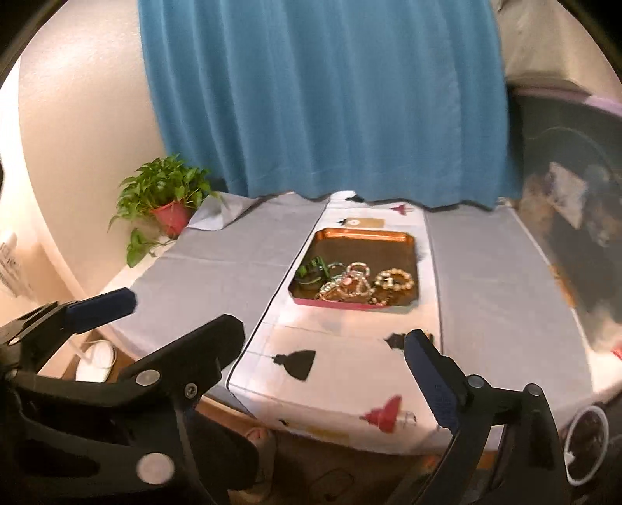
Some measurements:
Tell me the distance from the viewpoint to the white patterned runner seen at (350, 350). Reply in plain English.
0.356 m or so.
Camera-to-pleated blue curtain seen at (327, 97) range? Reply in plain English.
About 0.618 m.
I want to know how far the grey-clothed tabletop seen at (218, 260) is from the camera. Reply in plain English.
It's about 0.627 m away.
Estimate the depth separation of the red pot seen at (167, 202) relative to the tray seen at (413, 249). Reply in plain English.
0.189 m.
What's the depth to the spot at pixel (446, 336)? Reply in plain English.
The spot at pixel (446, 336) sits about 0.335 m away.
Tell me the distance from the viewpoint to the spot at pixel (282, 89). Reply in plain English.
0.618 m, roughly.
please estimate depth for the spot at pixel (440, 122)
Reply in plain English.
Estimated at 0.485 m.
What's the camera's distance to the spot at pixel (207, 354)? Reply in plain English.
Somewhere near 0.074 m.
